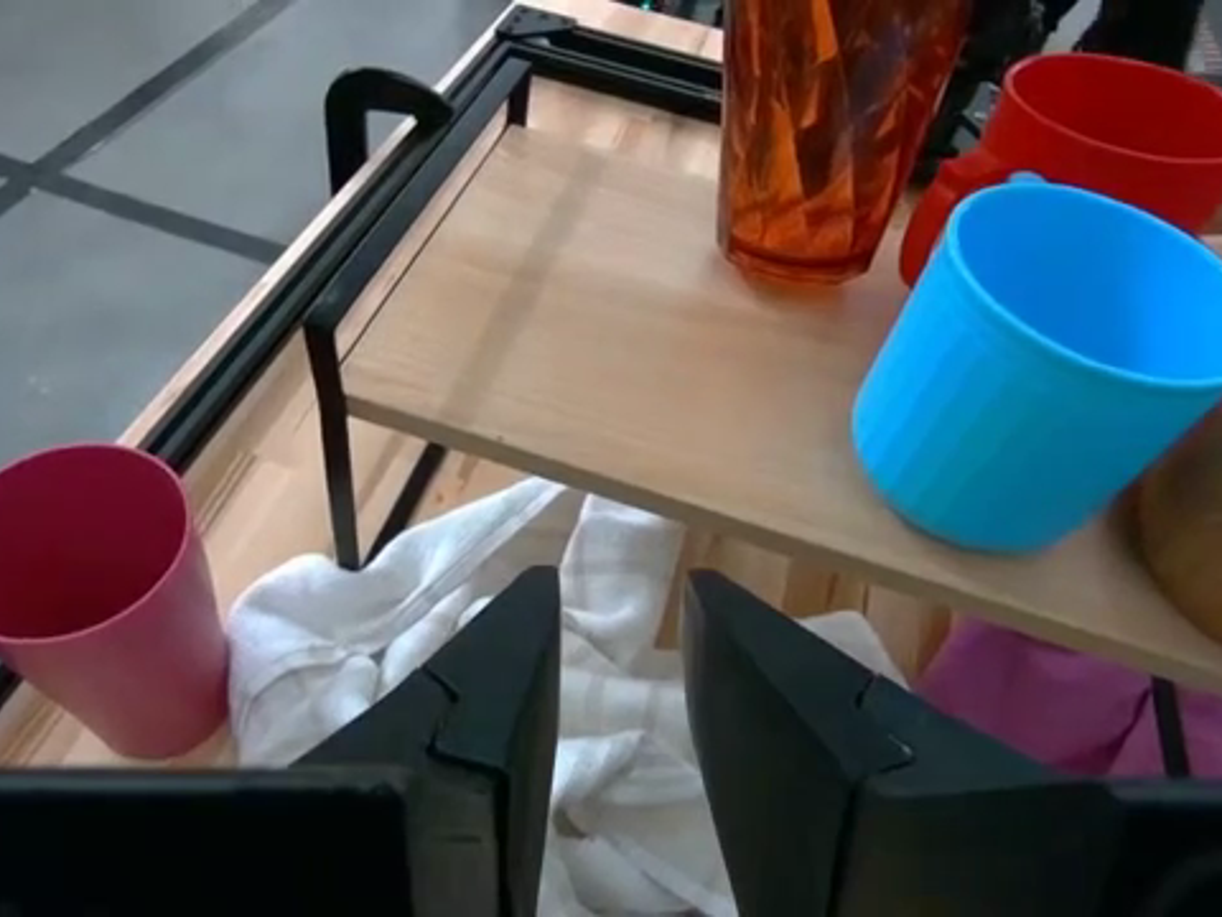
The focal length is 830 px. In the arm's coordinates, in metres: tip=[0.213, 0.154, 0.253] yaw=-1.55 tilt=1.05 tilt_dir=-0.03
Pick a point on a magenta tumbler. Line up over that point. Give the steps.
Magenta tumbler: pixel (85, 587)
Where the gripper would land: (556, 860)
Error right in the picture ≈ -0.178 m
Error up in the picture ≈ 0.111 m
Picture right, in the arm's axes = (cos(yaw), sin(yaw)) = (cos(-1.55), sin(-1.55)) = (0.021, -1.000)
Picture up, in the arm's axes = (-sin(yaw), cos(yaw)) = (1.000, 0.021)
Move = error right × picture right + error up × picture up = -0.178 × (0.021, -1.000) + 0.111 × (1.000, 0.021) = (0.107, 0.180) m
Goal = tip + move = (0.213, 0.154) + (0.107, 0.180) = (0.320, 0.334) m
Distance to move = √(0.107² + 0.180²) = 0.209 m
Lined up before moving (within 0.02 m)? 0.209 ≥ 0.02, so no
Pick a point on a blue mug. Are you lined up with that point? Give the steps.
Blue mug: pixel (1050, 357)
Where the gripper would land: (556, 860)
Error right in the picture ≈ 0.117 m
Error up in the picture ≈ 0.098 m
Picture right, in the arm's axes = (cos(yaw), sin(yaw)) = (cos(-1.55), sin(-1.55)) = (0.021, -1.000)
Picture up, in the arm's axes = (-sin(yaw), cos(yaw)) = (1.000, 0.021)
Move = error right × picture right + error up × picture up = 0.117 × (0.021, -1.000) + 0.098 × (1.000, 0.021) = (0.100, -0.115) m
Goal = tip + move = (0.213, 0.154) + (0.100, -0.115) = (0.313, 0.039) m
Distance to move = √(0.100² + (-0.115)²) = 0.152 m
Lined up (within 0.02 m)? 0.152 ≥ 0.02, so no
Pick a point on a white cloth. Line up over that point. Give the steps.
White cloth: pixel (434, 584)
Where the gripper would land: (556, 860)
Error right in the picture ≈ -0.048 m
Error up in the picture ≈ 0.147 m
Picture right, in the arm's axes = (cos(yaw), sin(yaw)) = (cos(-1.55), sin(-1.55)) = (0.021, -1.000)
Picture up, in the arm's axes = (-sin(yaw), cos(yaw)) = (1.000, 0.021)
Move = error right × picture right + error up × picture up = -0.048 × (0.021, -1.000) + 0.147 × (1.000, 0.021) = (0.146, 0.051) m
Goal = tip + move = (0.213, 0.154) + (0.146, 0.051) = (0.359, 0.205) m
Distance to move = √(0.146² + 0.051²) = 0.155 m
Lined up before moving (within 0.02 m)? 0.155 ≥ 0.02, so no
